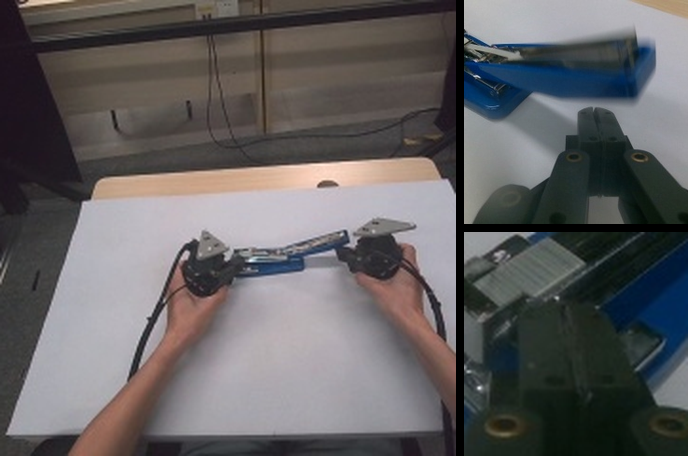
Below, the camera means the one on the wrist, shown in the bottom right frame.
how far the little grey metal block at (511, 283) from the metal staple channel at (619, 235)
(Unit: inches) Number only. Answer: 1.7
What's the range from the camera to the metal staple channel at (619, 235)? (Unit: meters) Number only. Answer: 0.123
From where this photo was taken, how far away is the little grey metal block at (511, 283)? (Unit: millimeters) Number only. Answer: 88
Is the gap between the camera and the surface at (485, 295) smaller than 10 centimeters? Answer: yes
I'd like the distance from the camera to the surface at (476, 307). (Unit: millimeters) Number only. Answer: 82
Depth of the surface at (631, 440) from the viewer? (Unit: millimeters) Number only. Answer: 71
